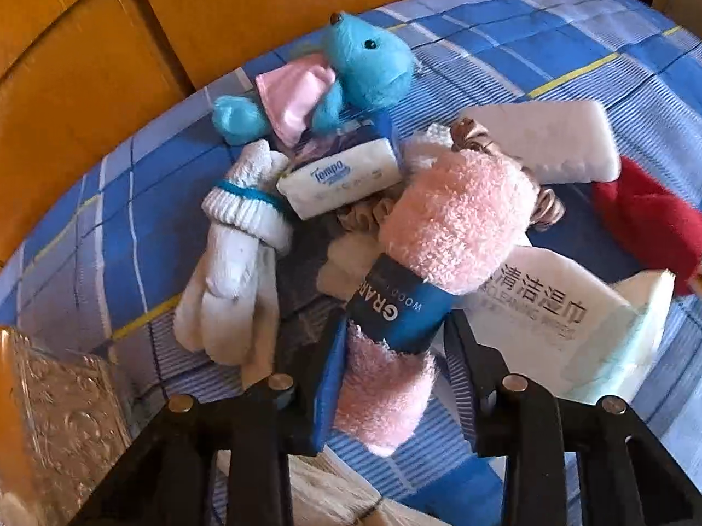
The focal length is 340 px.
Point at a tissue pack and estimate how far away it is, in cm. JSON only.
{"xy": [338, 182], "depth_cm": 14.9}
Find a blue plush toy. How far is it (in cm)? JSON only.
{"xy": [366, 67], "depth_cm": 19.8}
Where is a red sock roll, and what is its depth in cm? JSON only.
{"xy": [656, 220], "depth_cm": 14.0}
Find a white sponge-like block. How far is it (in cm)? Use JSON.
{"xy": [552, 144], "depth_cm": 17.2}
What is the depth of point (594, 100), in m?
0.176
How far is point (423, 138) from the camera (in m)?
0.191
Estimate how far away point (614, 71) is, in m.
0.254
